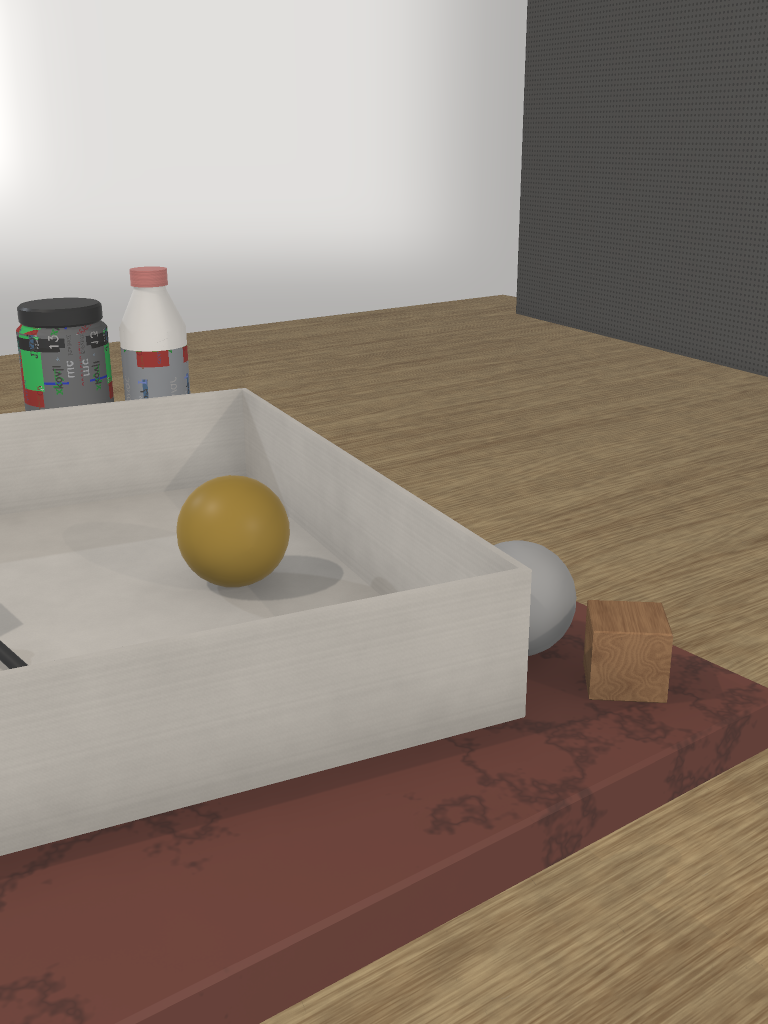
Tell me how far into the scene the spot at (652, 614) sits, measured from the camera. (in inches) Approximately 20.7 inches.
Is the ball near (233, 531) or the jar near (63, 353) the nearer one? Pretty sure it's the ball.
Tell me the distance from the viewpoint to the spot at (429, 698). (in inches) The camera is 18.8 inches from the spot at (429, 698).
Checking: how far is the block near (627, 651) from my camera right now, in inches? Estimated at 20.1 inches.
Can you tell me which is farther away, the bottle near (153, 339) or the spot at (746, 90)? Farther: the spot at (746, 90)
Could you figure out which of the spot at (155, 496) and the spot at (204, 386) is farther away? The spot at (204, 386) is deeper.
